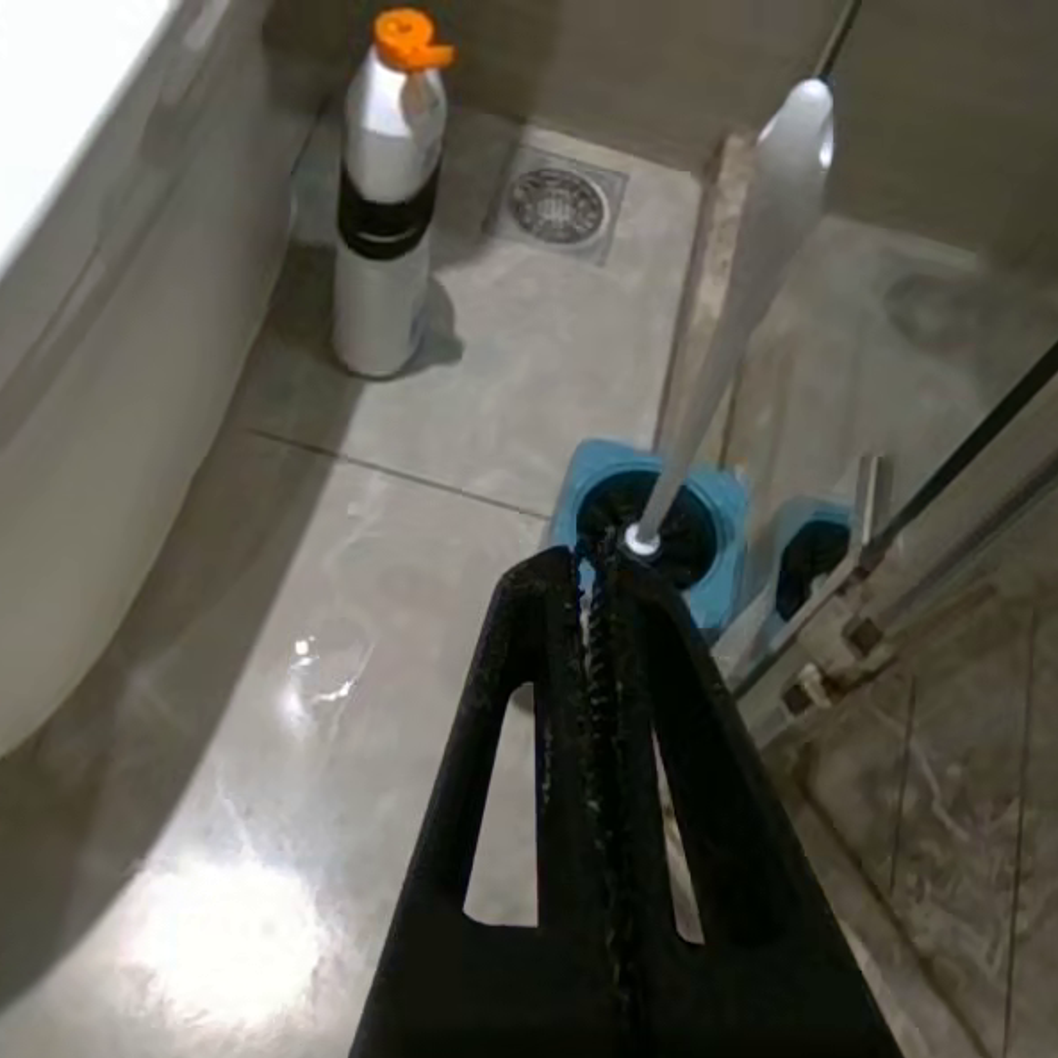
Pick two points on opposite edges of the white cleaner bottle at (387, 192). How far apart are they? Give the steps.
Real span ≈ 5.8 cm
Endpoints: (338, 187), (436, 198)
Span in pixels = √((436 − 338)² + (198 − 187)²) = 99 px
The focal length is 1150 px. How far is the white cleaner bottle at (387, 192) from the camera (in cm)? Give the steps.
Distance = focal length × real span ÷ span in pixels = 1150 × 5.8 ÷ 99 = 67.4 cm
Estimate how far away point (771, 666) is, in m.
0.514
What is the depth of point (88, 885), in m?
0.683
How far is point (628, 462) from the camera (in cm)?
63.9
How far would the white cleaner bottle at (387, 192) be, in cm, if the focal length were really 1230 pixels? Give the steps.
Distance = focal length × real span ÷ span in pixels = 1230 × 5.8 ÷ 99 = 72.1 cm
